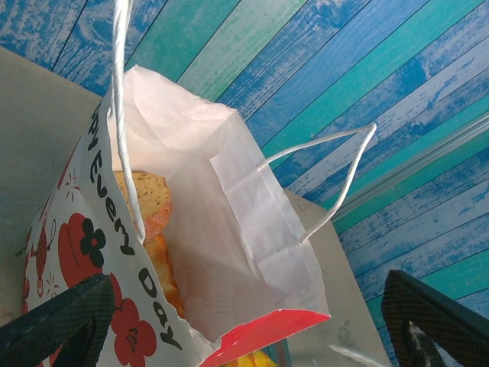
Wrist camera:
Suppose you drive the end effector forward by 30 cm. Would you still come up short of the paper bag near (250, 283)? Yes or no? no
Which direction and how far sideways to align the fingertips with the paper bag? Give it in cm. Leave out the unit. Count right as positive. +0.3
